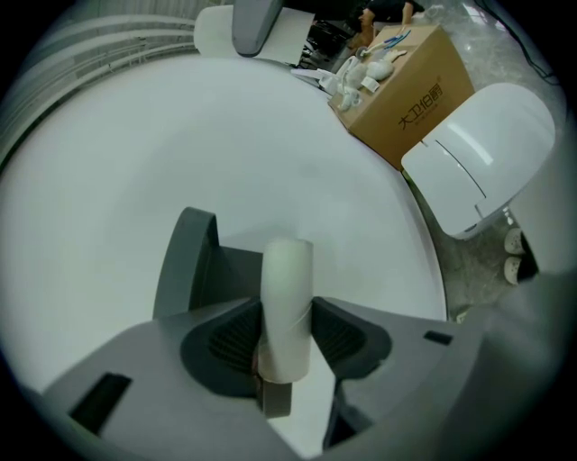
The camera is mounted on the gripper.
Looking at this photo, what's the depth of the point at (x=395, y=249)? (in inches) 12.7
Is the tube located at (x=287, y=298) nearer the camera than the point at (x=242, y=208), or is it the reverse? tube located at (x=287, y=298)
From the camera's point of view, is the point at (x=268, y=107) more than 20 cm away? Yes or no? Yes.
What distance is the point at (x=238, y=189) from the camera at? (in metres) 0.214
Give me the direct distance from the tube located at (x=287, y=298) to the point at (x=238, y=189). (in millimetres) 190
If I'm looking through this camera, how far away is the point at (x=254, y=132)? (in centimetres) 29.8
